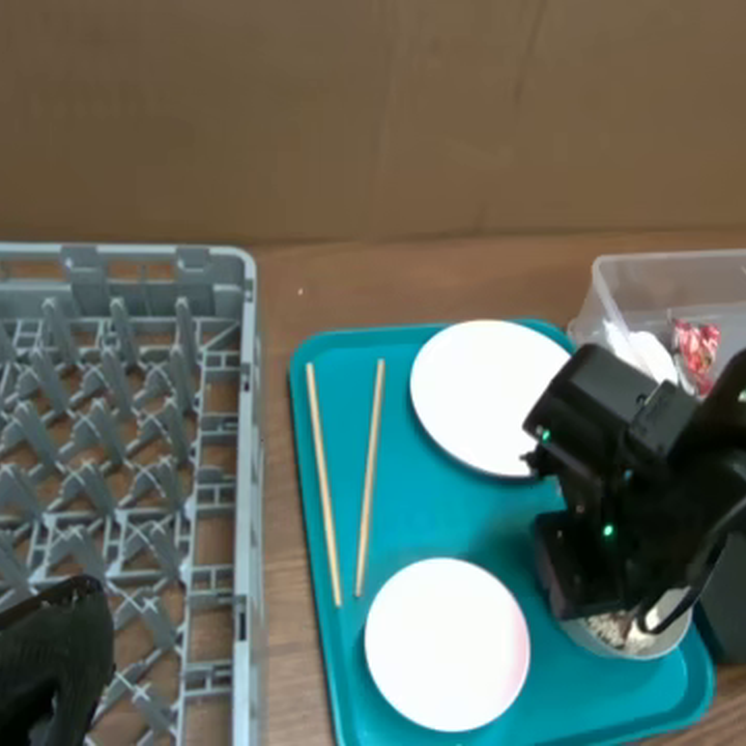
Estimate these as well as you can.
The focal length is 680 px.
fingertip plane to the pink plate at (446, 624) (centimeters) = 30.3
the pink plate at (446, 624) up/down offset (gripper frame) (centimeters) = 32.2 down
lateral move to align with the pink plate at (446, 624) (centimeters) = 0.7 right
